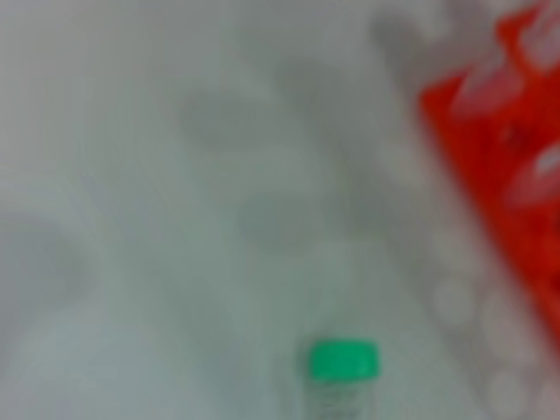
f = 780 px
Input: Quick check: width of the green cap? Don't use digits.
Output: thirteen millimetres
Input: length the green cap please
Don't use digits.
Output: twenty-two millimetres
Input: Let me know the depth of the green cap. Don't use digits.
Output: two hundred forty-six millimetres
